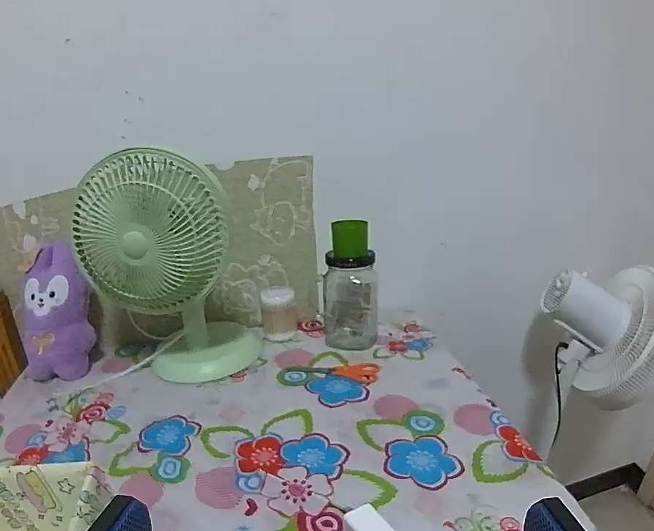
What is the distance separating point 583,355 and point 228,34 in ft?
2.693

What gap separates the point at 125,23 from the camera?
1.981 feet

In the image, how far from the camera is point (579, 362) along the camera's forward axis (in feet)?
2.402

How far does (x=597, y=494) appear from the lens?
114.7 cm

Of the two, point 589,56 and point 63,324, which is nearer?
point 63,324

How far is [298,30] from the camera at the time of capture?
0.663 meters

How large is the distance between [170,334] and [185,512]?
0.433 meters

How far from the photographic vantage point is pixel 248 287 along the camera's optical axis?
0.760m

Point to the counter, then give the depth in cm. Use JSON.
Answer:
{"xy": [413, 384], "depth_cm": 56.0}

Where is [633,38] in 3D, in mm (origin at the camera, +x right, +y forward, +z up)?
(654, 747, 560)

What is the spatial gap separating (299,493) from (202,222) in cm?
31.2

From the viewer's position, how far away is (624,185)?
2.758 feet

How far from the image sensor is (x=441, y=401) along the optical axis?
1.700ft

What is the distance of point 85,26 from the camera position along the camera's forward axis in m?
0.589

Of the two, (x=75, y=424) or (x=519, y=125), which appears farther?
(x=519, y=125)

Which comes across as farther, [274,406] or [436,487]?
[274,406]

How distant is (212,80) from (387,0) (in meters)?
0.315

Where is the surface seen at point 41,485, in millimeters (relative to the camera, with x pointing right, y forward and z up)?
(-234, 278, -161)
